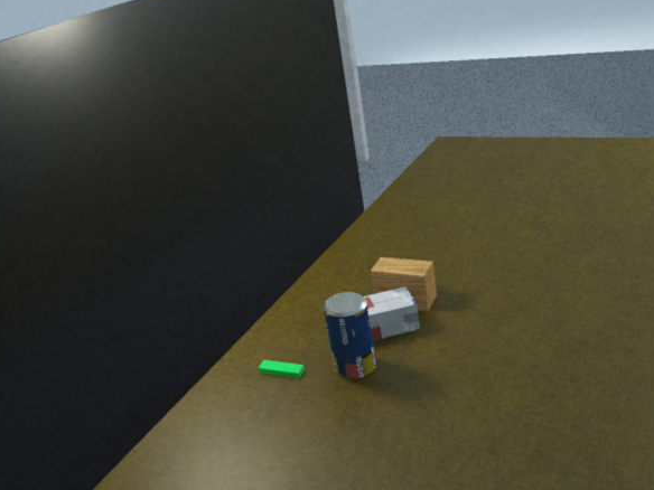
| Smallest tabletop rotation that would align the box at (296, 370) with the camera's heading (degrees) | 65 |
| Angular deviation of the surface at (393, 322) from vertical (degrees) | 0 |
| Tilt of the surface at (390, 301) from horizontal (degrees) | 0 |
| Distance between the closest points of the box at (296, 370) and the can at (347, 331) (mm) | 50 |
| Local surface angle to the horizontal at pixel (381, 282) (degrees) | 90 |
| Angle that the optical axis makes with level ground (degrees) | 27 |
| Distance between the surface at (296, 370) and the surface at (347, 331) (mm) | 125 |
